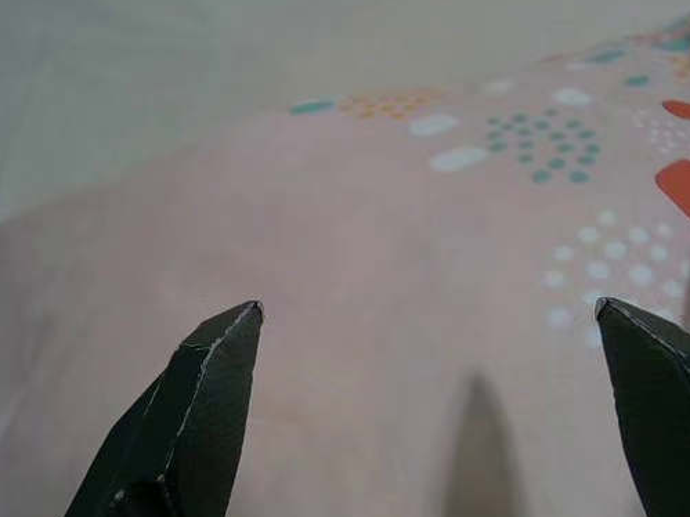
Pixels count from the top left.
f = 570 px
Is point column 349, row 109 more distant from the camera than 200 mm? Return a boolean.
True

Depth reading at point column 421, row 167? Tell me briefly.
It's 234 mm away.

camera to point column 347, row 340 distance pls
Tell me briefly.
Around 183 mm.

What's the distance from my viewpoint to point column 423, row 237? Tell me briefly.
206 mm.

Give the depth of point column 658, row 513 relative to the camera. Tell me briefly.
The depth is 83 mm.

